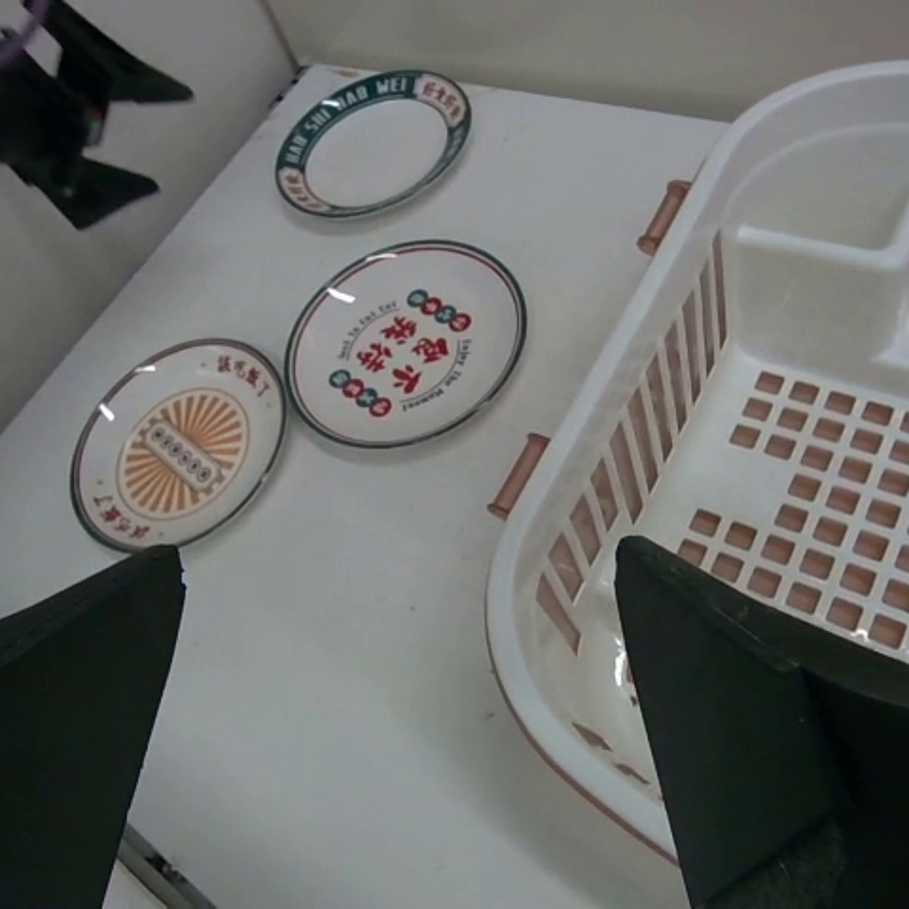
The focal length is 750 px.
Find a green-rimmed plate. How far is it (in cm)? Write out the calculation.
Location: (375, 142)
Edge pixels: (281, 190), (466, 98)
Span in pixels = sqrt((466 - 281)^2 + (190 - 98)^2) = 207 px
True span ≈ 19.7 cm
Depth = focal length * true span / span in pixels = 750 * 19.7 / 207 = 71.4 cm
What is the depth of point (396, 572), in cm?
51.4
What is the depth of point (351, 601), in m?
0.515
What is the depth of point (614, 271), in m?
0.582
